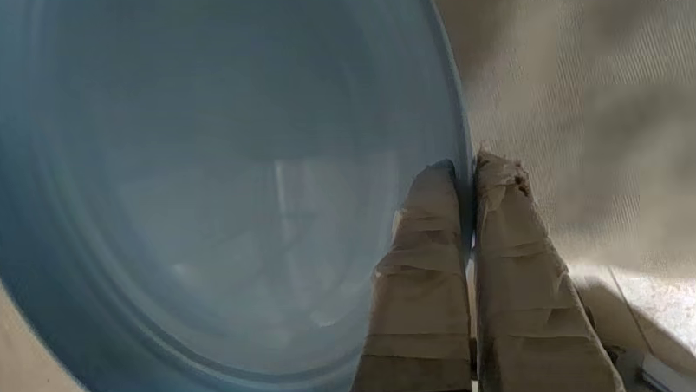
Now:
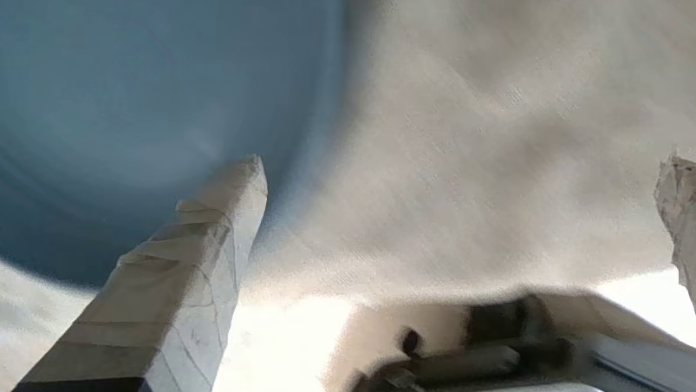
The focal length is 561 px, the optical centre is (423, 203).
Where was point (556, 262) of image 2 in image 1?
[640, 232]
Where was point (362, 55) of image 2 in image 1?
out of view
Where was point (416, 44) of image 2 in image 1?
out of view
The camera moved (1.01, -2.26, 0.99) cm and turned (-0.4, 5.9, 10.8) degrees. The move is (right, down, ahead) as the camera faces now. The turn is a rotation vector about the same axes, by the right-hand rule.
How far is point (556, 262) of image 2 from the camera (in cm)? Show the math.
Match in image 1: (640, 232)
Lens distortion: small
Without the rotation = (640, 232) rotated by (0.4, -5.9, -10.8) degrees = (577, 193)
Disparity in y = 193 - 262 = -69 px
Pixels from centre = 193 - 203 = -10 px
Depth = (focal length · move down - pixels from centre · move ahead) / disparity = (561 · (-2.26) - (-10) · 0.99) / (-69) = (-1267.86 - (-9.9)) / (-69) = -1257.96 / (-69) = 18.2 cm
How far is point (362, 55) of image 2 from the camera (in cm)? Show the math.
Match in image 1: out of view, so can't triangulate
Depth ≈ 15.5 cm
